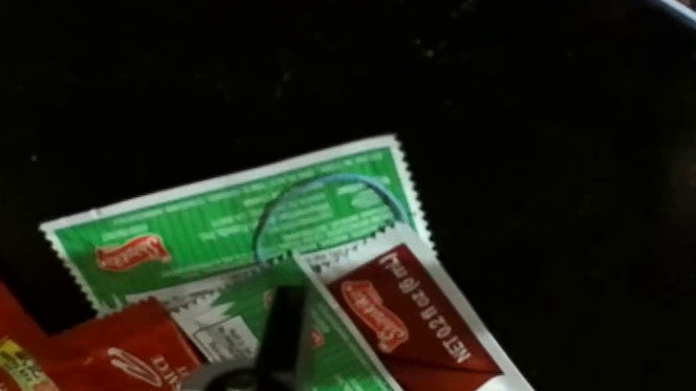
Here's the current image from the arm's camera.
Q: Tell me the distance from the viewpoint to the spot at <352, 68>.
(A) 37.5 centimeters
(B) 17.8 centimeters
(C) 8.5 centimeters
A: B
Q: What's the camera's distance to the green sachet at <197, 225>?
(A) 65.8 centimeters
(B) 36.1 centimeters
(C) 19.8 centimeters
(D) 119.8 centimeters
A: C
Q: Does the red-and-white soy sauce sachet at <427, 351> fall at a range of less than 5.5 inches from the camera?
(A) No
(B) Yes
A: A
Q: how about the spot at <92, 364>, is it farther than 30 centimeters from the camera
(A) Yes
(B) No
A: B
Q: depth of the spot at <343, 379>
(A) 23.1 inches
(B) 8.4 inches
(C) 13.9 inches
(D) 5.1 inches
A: B
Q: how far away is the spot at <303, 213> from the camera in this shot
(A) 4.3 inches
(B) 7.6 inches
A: B
